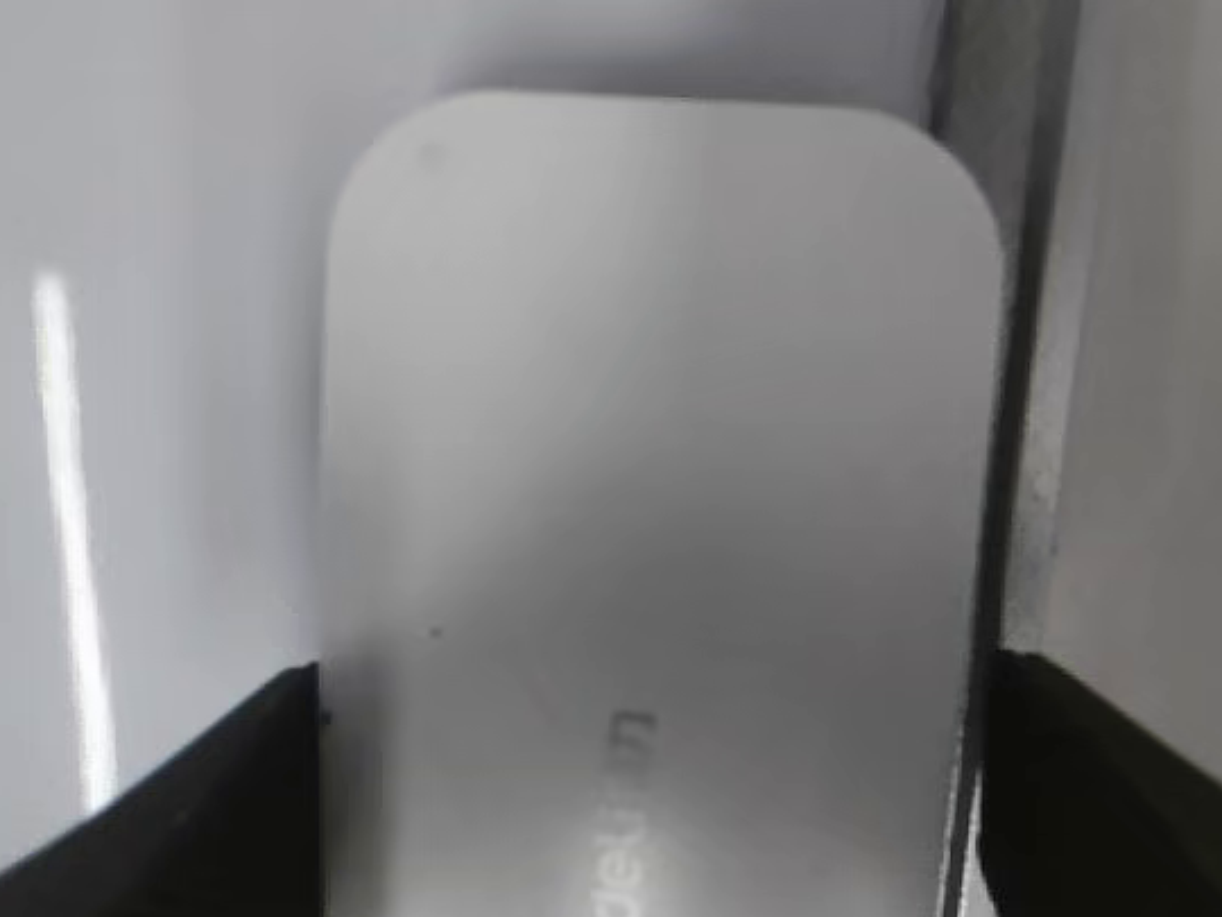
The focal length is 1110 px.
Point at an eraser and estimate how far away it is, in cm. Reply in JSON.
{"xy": [664, 453], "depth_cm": 10.3}
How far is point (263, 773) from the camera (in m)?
0.097
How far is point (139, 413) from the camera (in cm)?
13.6
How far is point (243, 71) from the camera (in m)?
0.127
